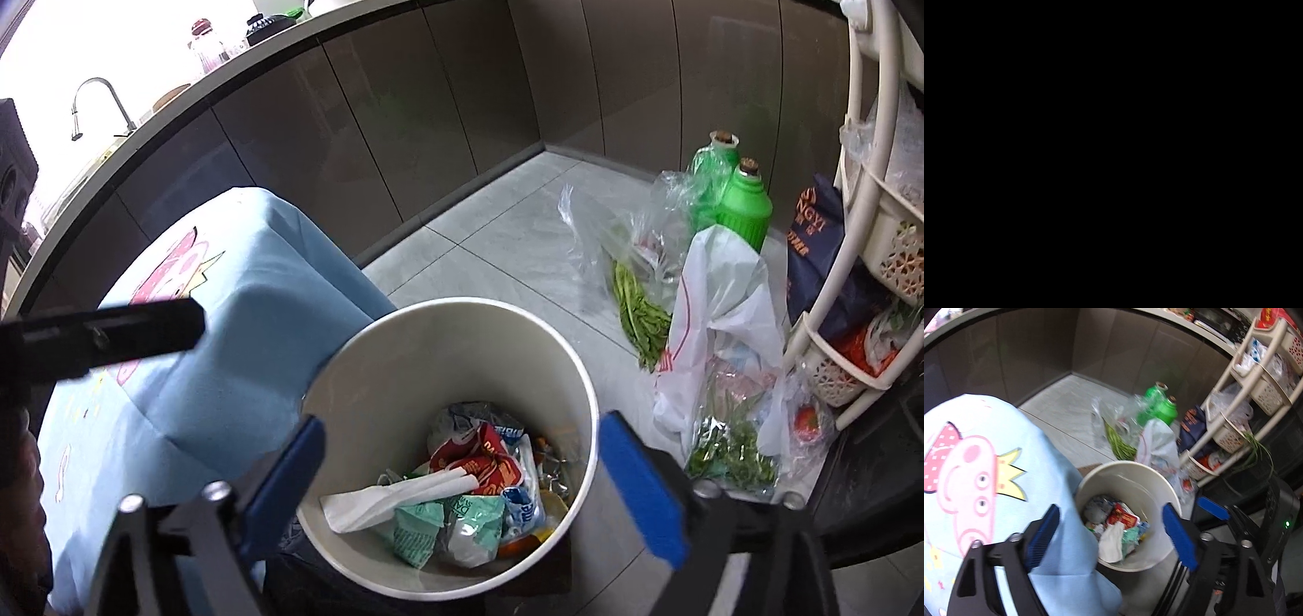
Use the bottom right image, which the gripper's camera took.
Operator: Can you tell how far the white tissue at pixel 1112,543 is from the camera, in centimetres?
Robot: 23.2 cm.
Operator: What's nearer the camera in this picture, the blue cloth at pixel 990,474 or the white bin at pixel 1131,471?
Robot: I'd say the blue cloth.
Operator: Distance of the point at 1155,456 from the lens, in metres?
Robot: That's 0.778 m.
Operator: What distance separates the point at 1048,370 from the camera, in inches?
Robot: Around 37.4 in.
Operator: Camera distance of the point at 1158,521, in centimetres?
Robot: It's about 27.3 cm away.
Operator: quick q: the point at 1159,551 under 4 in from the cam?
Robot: No
